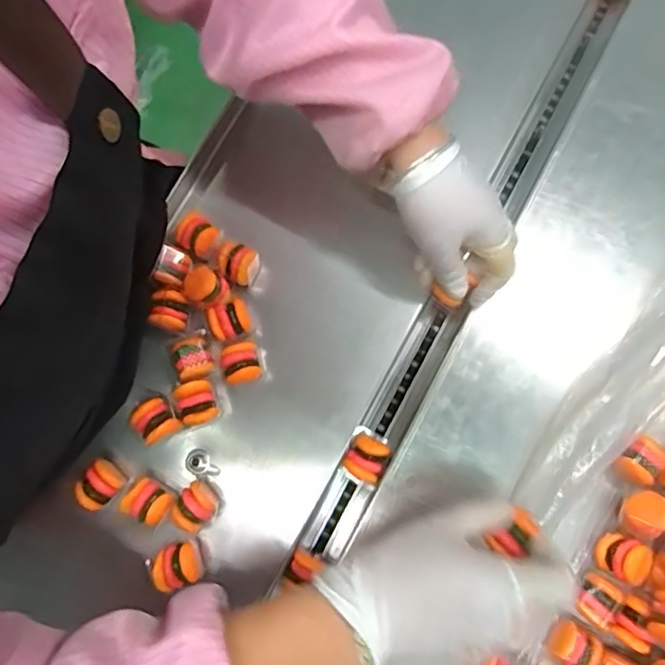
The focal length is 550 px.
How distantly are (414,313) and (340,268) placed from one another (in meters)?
0.073

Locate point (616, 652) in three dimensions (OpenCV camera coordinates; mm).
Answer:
(199, 224, 383)

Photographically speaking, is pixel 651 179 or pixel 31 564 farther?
pixel 651 179

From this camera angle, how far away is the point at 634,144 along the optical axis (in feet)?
1.540

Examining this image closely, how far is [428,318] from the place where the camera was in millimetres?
476

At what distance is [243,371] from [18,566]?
0.214 m

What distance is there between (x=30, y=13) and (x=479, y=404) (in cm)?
37.2

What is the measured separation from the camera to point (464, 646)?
30.0 cm

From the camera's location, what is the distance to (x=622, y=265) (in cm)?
44.7

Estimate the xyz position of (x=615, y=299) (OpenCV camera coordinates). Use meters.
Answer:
(0.226, -0.027, 0.439)

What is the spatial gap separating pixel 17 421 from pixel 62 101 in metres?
0.146

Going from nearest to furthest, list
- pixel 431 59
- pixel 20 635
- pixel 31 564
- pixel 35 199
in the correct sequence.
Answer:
1. pixel 35 199
2. pixel 20 635
3. pixel 431 59
4. pixel 31 564

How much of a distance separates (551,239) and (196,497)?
13.81 inches

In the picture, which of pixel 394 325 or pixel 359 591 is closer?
pixel 359 591

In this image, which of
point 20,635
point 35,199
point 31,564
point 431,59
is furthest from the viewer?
point 31,564

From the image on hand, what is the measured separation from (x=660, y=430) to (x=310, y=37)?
1.255ft

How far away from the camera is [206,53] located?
14.50 inches

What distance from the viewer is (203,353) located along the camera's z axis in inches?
17.04

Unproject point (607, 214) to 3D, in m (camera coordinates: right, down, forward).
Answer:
(0.229, -0.098, 0.457)

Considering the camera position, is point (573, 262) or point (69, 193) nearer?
point (69, 193)

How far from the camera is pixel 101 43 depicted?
26.5 centimetres

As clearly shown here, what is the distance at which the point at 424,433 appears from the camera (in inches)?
16.93

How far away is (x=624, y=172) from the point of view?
465mm
